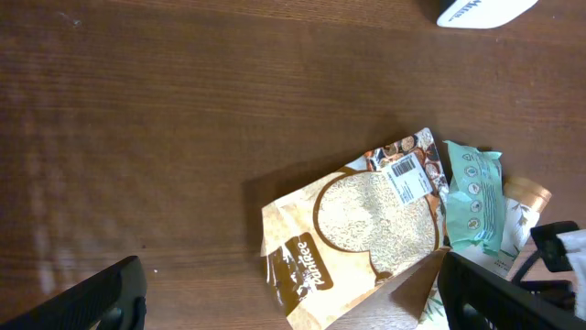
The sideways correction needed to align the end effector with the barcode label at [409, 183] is 13 cm right.
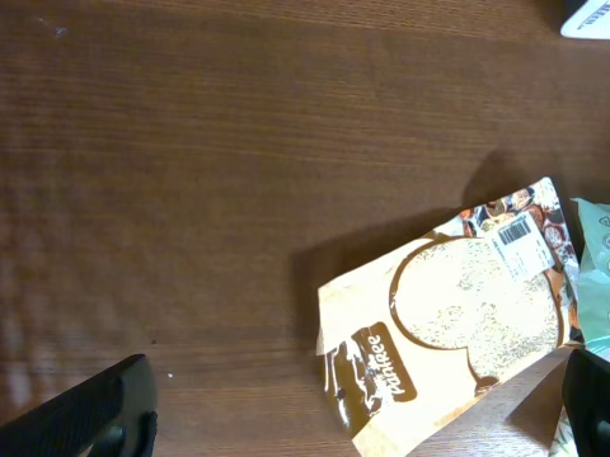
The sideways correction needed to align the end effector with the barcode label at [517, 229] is 13 cm right.
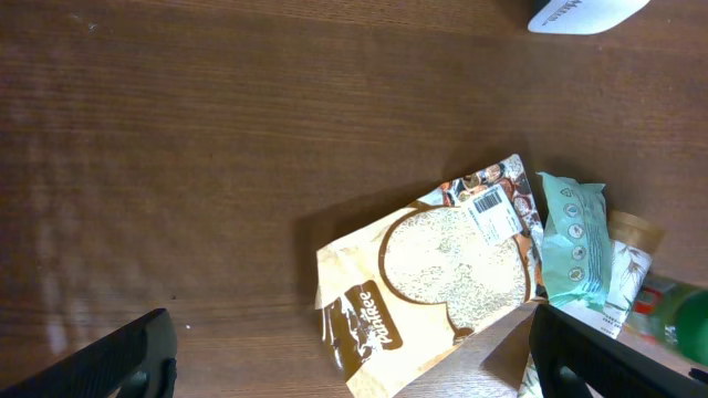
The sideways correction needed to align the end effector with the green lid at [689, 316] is 28 cm right.
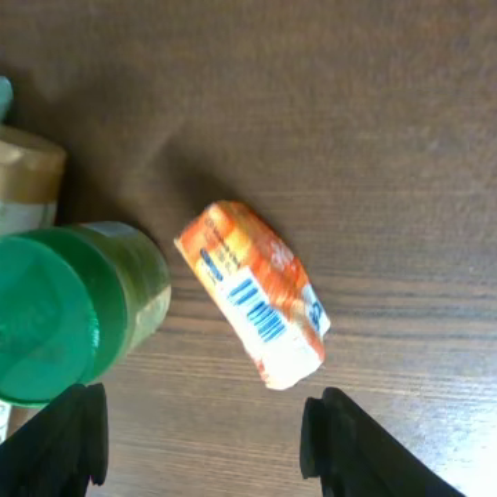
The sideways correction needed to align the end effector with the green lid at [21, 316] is 7 cm left.
